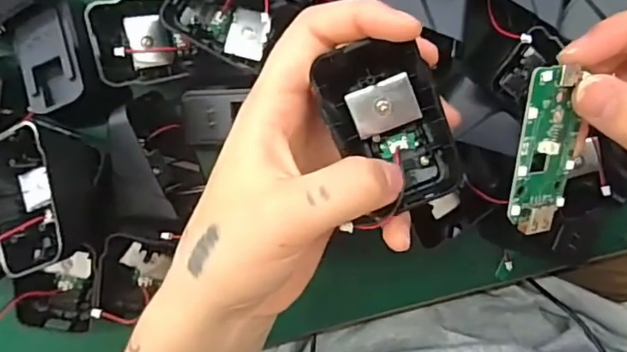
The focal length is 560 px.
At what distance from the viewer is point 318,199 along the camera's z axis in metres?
0.194

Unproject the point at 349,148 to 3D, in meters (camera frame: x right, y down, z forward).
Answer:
(0.017, -0.012, 0.238)

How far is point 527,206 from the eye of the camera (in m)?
0.202

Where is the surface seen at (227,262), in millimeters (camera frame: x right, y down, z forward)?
(-29, 30, 207)

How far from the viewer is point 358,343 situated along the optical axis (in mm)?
429

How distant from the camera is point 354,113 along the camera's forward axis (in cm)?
23.0

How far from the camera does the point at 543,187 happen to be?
0.203 m

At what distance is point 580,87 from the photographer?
18.5cm

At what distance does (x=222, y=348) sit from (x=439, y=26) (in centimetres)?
17.9

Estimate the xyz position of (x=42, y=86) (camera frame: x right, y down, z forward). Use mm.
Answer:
(-142, -50, 320)

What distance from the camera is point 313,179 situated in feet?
0.649

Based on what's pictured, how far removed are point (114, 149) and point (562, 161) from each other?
223 millimetres

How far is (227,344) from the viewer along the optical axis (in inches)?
9.69

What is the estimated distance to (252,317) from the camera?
0.242 metres

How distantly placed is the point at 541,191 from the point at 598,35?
0.201ft

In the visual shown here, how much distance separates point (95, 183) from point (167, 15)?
0.096 m

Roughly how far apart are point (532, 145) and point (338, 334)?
289 millimetres
